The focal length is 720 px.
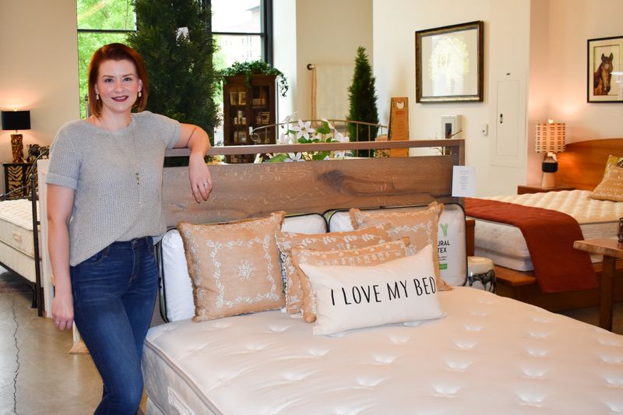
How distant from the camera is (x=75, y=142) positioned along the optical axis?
2.25 m

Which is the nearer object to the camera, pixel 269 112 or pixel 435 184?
pixel 435 184

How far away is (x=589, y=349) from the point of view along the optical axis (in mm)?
2420

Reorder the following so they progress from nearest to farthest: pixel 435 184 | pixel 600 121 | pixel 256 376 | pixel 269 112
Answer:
1. pixel 256 376
2. pixel 435 184
3. pixel 600 121
4. pixel 269 112

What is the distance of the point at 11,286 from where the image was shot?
228 inches

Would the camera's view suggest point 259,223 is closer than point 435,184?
Yes

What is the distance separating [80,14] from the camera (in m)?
10.3

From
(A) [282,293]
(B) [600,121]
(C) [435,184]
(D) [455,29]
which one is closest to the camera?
(A) [282,293]

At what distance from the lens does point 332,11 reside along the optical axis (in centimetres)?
1102

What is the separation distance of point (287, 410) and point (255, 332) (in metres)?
0.65

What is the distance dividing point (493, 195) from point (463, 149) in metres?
4.15

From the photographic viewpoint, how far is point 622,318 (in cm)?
458

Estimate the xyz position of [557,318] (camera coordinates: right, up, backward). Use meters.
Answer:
(0.95, -0.43, -2.80)

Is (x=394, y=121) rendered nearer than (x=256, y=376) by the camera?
No

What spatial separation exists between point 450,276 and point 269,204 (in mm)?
938

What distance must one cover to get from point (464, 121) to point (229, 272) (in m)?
5.66

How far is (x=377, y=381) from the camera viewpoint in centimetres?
217

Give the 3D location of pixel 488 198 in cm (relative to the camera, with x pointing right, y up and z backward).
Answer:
(143, 7, -582)

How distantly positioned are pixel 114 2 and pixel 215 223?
834cm

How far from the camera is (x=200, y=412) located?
2.25 metres

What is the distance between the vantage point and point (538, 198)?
6.02m

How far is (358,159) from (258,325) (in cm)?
106

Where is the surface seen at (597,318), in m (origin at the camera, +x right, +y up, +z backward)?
(1.81, -0.70, -4.55)
